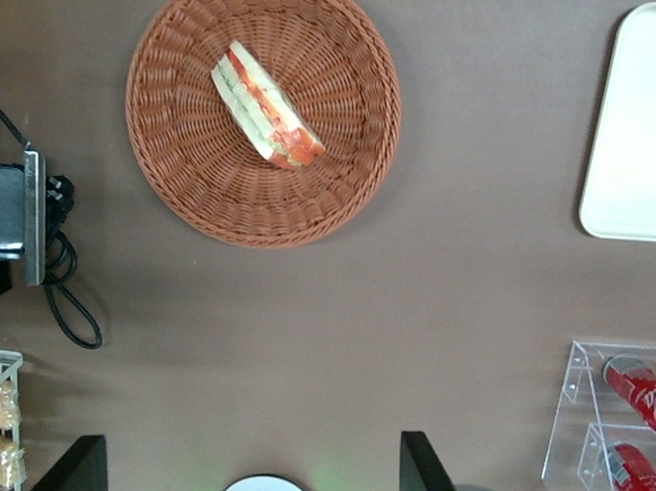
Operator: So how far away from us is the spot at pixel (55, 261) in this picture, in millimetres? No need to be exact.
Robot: 634 mm
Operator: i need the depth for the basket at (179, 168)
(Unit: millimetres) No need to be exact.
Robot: 586 mm
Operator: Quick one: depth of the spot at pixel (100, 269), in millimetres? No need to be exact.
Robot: 651 mm
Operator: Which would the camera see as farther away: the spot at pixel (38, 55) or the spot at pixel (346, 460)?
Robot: The spot at pixel (346, 460)
